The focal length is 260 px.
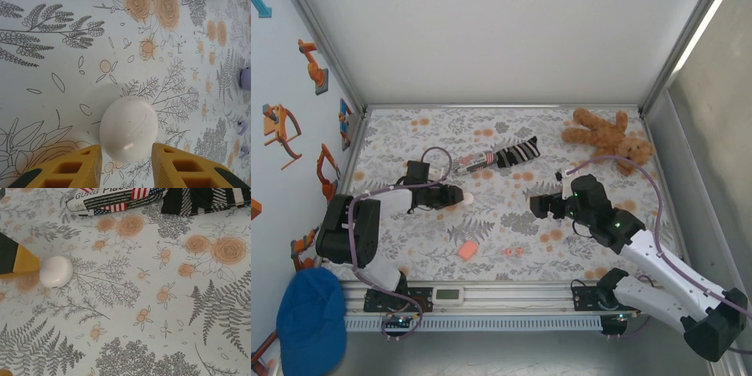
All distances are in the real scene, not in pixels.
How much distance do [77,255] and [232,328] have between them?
24.1cm

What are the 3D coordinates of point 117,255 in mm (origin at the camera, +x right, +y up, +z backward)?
(-11, 37, -373)

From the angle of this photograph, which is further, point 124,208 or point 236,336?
point 124,208

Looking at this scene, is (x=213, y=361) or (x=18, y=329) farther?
(x=18, y=329)

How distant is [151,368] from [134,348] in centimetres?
3.1

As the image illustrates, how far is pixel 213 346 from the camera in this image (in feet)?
0.89

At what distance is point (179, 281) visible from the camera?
0.32 meters

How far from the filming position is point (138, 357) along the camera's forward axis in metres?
0.29

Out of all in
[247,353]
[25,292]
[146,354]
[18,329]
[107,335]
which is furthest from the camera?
[25,292]

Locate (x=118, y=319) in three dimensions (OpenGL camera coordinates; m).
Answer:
(-0.009, -0.046, -0.326)

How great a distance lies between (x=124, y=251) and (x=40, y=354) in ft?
0.57

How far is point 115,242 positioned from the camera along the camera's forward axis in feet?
1.26

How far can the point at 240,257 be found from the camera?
304mm

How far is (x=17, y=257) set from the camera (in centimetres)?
33.6

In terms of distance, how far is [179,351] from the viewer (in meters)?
0.28

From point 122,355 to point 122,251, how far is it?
0.473ft

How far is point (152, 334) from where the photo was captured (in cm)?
30.1

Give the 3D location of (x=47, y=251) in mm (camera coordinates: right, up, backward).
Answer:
(-122, 47, -427)

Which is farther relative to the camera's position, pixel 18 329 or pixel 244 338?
pixel 18 329

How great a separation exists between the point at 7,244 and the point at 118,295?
0.486 feet

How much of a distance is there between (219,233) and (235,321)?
4.69 inches

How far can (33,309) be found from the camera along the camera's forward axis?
0.38 m

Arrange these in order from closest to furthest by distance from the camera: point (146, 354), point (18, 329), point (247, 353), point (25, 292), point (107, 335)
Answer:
point (247, 353), point (146, 354), point (107, 335), point (18, 329), point (25, 292)
